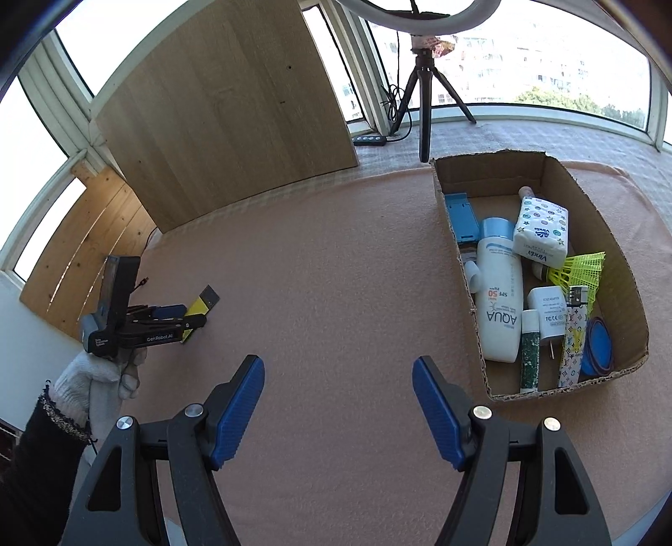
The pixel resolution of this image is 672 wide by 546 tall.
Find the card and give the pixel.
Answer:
(200, 307)

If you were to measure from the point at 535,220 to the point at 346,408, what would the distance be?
246mm

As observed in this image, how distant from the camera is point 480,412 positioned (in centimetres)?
7.0

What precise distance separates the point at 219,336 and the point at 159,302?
0.714 ft

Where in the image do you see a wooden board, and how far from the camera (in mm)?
[227, 106], 338 mm

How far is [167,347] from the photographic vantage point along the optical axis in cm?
34.2

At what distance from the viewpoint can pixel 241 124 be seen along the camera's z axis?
367mm

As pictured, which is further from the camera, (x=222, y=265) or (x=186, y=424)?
(x=222, y=265)

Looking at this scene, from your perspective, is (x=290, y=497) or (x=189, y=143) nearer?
(x=290, y=497)

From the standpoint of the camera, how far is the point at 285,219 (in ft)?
1.299

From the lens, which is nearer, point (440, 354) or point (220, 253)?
point (440, 354)

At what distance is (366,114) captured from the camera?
0.434 m

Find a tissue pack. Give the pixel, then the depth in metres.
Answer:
(541,232), 0.170 metres

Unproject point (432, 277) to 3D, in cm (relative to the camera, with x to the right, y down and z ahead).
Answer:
(9.9, -1.5, 25.5)

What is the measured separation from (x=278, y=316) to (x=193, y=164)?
0.396 meters

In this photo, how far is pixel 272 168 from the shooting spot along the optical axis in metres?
0.433

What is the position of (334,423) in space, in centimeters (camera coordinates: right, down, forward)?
(-0.3, 11.9, 21.2)

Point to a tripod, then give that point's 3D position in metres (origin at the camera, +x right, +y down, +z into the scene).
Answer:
(424,93), at (0.135, -0.308, 0.299)

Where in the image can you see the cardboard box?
(626, 295)

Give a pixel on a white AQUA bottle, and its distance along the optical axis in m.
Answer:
(500, 295), 0.184 m

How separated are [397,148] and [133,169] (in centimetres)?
61.0

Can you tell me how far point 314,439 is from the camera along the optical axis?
0.209m

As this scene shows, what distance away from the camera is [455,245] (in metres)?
0.195
